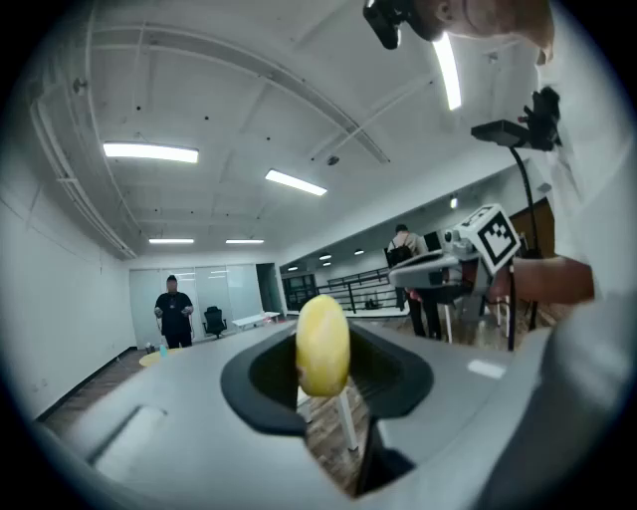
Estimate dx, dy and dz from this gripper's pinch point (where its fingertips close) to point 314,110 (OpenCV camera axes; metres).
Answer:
(-0.079, -2.228, 1.717)

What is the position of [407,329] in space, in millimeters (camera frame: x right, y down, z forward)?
(1522, 1370, 2159)

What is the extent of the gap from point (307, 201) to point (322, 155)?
184.3 cm

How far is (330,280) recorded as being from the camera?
217.97 inches

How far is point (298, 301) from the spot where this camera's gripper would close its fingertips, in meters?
5.908

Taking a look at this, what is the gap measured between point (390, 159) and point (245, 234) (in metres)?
5.426

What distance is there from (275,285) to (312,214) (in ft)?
10.672

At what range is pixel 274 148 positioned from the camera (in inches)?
95.77

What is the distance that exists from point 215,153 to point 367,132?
276.7 centimetres

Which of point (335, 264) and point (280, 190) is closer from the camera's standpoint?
point (280, 190)

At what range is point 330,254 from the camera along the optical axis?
5792mm

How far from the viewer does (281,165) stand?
293.3 cm

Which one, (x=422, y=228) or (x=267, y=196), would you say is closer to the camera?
(x=267, y=196)

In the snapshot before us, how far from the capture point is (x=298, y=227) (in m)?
5.117

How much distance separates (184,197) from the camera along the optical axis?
2852 mm

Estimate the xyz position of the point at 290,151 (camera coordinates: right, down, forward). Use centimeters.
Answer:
(-55.9, -191.9, 260.9)

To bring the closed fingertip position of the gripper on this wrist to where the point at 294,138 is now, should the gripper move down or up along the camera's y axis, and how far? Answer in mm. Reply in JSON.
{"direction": "up", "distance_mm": 2045}

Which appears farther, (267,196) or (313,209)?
(313,209)

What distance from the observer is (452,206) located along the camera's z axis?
4.222m

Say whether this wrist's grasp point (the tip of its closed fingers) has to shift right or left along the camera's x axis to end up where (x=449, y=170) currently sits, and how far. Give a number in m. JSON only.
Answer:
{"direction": "right", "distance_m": 2.522}

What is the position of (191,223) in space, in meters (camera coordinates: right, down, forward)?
(-3.714, -0.754, 3.569)

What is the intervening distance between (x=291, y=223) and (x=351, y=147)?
3.380 meters

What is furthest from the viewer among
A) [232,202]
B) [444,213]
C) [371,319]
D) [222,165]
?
[444,213]

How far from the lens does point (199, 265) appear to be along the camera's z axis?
13.762 feet

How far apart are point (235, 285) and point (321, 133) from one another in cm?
520.9

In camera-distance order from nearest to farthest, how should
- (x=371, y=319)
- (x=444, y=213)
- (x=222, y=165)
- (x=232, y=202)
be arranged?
(x=222, y=165) → (x=371, y=319) → (x=232, y=202) → (x=444, y=213)

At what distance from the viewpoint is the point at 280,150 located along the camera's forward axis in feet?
8.273
